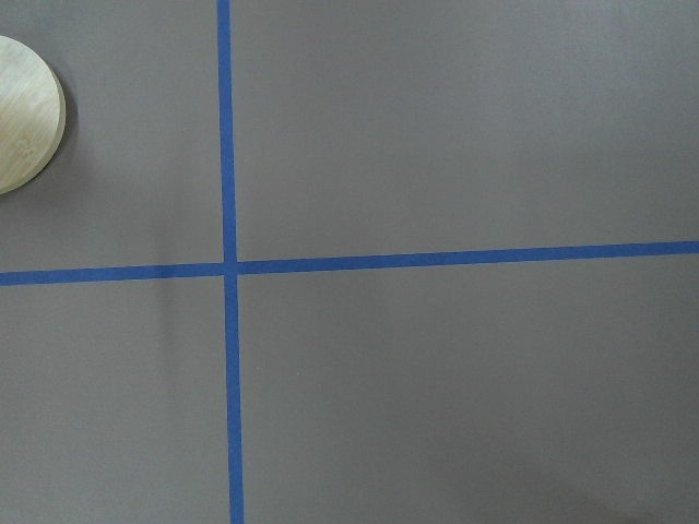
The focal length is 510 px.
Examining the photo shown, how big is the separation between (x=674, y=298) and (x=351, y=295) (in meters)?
0.253

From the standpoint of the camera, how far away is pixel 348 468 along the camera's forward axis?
0.376m

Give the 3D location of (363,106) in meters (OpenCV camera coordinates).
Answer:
(0.010, -0.125, 0.401)

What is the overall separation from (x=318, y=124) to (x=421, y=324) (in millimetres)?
175

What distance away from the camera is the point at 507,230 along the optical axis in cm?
39.7

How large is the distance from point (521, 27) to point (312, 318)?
28.8 cm

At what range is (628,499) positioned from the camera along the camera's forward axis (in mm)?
382

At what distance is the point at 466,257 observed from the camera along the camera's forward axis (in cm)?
39.4

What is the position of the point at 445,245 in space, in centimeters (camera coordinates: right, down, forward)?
(7.4, -1.5, 39.4)

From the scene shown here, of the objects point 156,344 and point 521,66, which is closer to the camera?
point 156,344

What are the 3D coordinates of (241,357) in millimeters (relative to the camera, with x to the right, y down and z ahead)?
(-81, 69, 381)

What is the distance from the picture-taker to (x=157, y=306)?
0.382 m

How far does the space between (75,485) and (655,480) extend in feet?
1.417

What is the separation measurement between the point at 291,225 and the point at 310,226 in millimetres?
15

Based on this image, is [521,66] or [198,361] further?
[521,66]

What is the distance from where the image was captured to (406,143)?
1.312 feet

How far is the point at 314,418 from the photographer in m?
0.379

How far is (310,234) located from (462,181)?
0.126m

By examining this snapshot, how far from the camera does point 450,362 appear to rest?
0.386 m

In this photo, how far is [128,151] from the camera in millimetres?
391
